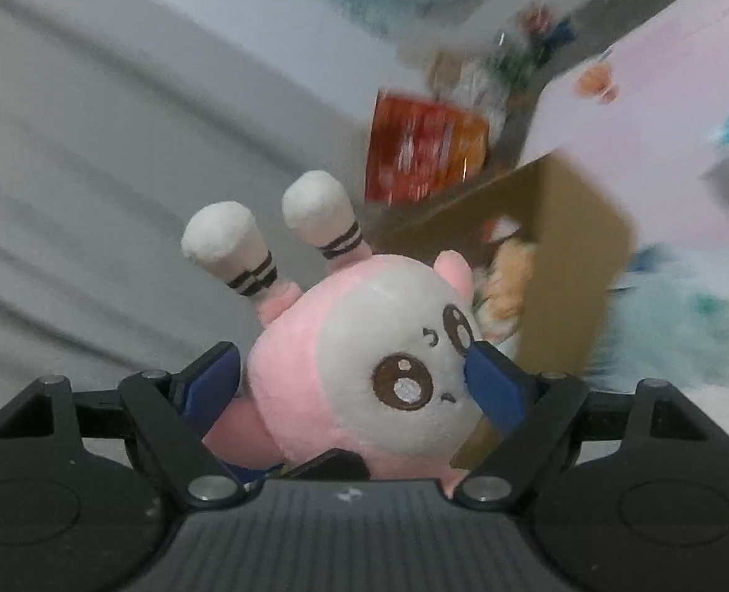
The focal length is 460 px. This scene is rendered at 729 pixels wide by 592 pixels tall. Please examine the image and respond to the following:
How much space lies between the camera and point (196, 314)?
1.557m

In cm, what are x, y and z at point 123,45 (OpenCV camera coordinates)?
(-104.9, -106.6, 160.7)

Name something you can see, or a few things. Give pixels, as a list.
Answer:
- pink plush [380,360]

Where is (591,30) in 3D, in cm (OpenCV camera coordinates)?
(83.0, -92.3, 132.1)

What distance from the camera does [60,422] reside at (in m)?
0.065

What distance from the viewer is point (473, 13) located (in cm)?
158.6

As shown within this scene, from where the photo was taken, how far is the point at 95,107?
1552 mm

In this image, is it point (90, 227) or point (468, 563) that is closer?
point (468, 563)

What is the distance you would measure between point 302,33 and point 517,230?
5.450 ft

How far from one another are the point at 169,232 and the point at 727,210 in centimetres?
166.3

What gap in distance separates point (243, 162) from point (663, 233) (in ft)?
5.665

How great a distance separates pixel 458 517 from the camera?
5.4cm

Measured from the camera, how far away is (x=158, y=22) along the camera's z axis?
1.538m

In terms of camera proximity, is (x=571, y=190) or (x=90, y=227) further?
(x=90, y=227)

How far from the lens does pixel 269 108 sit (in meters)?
1.765

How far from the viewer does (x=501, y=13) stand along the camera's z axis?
5.073 ft

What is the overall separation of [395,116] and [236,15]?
2.667 feet

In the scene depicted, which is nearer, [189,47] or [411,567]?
[411,567]
